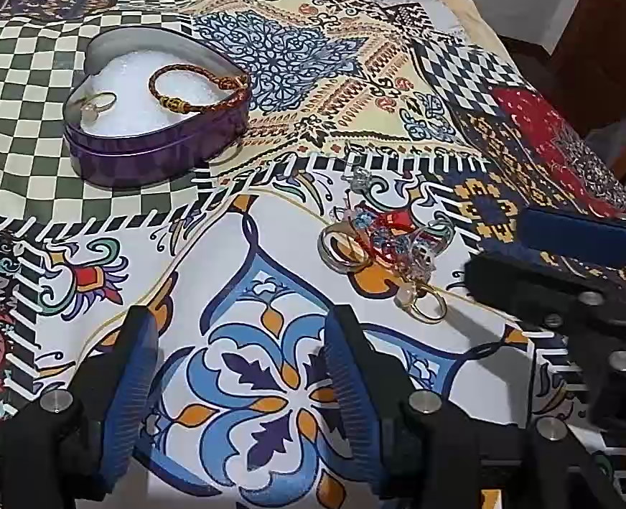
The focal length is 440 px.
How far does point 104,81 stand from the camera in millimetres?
216

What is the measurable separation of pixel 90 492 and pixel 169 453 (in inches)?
1.95

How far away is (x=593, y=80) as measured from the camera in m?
1.592

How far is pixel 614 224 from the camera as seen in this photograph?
14.2 cm

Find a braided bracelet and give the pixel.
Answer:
[199, 89]

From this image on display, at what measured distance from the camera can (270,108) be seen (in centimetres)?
25.8

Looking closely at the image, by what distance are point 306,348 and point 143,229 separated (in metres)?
0.097

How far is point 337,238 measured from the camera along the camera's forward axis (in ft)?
0.587

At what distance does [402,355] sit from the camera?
5.87 inches

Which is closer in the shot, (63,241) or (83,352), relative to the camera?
(83,352)

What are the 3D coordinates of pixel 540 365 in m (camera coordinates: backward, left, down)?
(-0.150, -0.089, 0.044)

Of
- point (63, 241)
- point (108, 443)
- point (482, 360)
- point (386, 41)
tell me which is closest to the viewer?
point (108, 443)

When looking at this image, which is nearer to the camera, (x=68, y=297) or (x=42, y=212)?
(x=68, y=297)

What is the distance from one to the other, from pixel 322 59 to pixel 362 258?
0.175m

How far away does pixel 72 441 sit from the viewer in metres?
0.066

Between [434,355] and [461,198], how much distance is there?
0.095 metres

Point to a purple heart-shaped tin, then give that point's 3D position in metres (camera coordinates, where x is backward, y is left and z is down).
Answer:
(156, 118), at (-0.203, 0.077, -0.068)

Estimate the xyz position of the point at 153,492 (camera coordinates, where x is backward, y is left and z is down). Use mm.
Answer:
(-102, 40, 66)

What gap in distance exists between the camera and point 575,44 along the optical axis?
165.5cm

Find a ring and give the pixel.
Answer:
(96,103)
